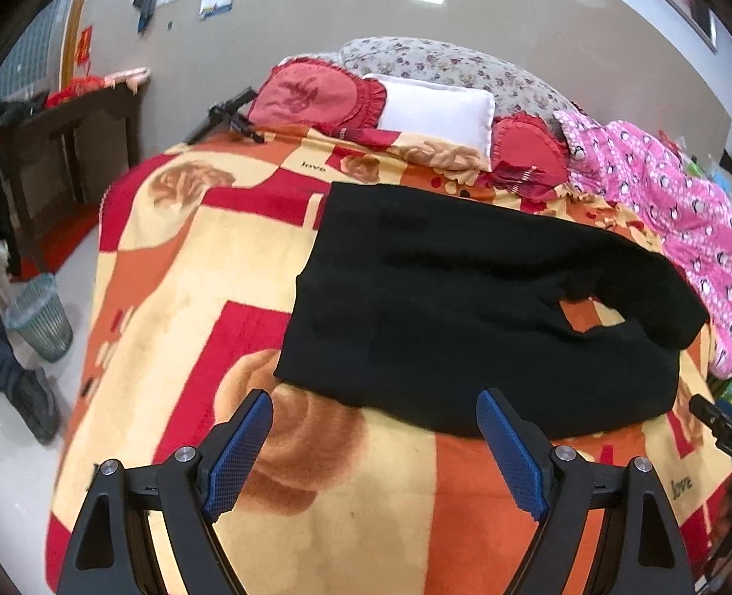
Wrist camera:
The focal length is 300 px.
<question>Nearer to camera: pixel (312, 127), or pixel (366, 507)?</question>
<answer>Pixel (366, 507) is nearer.</answer>
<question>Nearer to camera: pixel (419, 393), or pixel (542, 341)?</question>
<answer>Pixel (419, 393) is nearer.</answer>
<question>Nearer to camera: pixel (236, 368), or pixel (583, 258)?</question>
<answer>Pixel (236, 368) is nearer.</answer>
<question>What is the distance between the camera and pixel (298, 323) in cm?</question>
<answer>I'd say 25 cm.</answer>
